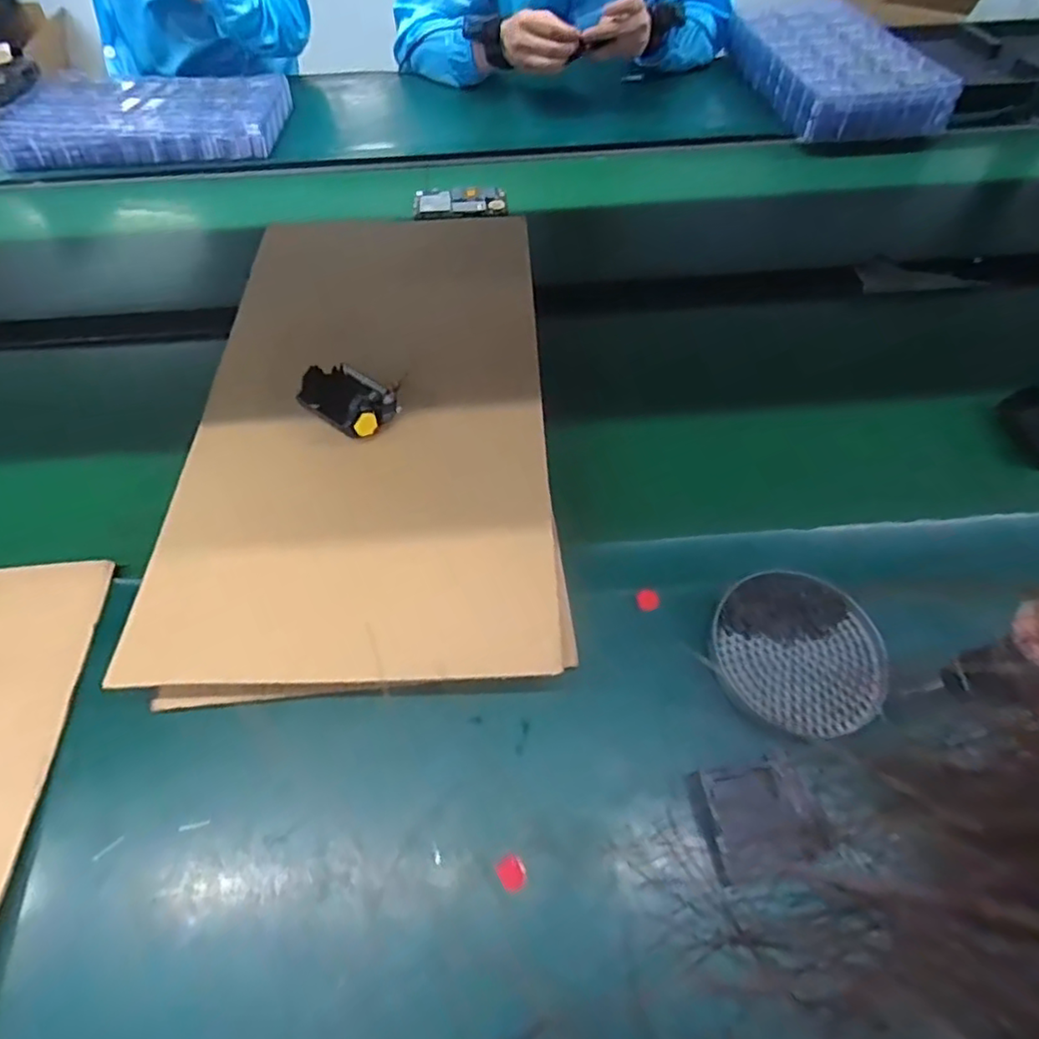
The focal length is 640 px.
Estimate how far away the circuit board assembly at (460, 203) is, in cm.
86.4
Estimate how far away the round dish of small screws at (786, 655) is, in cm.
44.9
